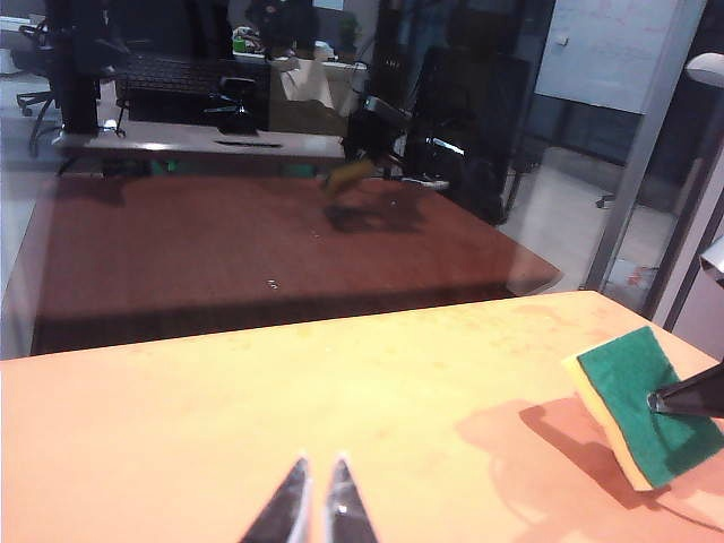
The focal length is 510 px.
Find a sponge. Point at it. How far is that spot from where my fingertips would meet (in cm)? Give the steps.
Where the fingertips would meet: pixel (321, 478), depth ≈ 9.5 cm
Sponge: pixel (654, 446), depth ≈ 35.7 cm
Forward = object depth - fingertip depth = 35.7 - 9.5 = 26.2 cm
Right of the fingertips ≈ 20.5 cm
Down from the fingertips ≈ 8.2 cm
Straight-line distance = sqrt(forward^2 + right^2 + down^2) = sqrt(26.2^2 + 20.5^2 + 8.2^2) = 34.3 cm
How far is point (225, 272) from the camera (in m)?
0.644
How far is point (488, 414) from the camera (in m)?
0.454
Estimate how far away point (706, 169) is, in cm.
78.7
